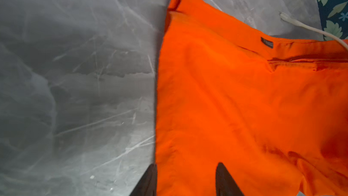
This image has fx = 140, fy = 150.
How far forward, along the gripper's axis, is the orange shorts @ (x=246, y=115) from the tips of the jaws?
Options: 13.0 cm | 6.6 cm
13.0 cm
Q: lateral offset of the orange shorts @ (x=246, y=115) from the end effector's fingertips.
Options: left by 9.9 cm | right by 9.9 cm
right by 9.9 cm
